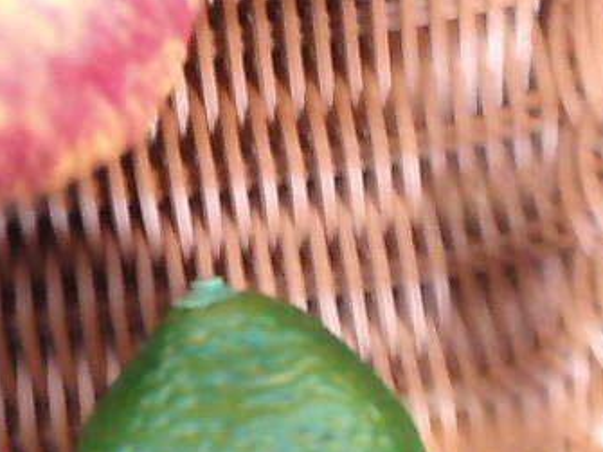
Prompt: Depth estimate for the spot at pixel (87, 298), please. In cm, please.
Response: 15.1 cm.

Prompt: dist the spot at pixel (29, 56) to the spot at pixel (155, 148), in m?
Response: 0.060 m.

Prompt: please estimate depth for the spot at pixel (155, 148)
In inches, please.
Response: 6.1 in.

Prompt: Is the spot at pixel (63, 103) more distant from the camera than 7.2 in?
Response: Nope.

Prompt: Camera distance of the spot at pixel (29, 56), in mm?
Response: 95 mm.

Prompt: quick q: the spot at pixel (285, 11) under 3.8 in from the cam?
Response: Nope.

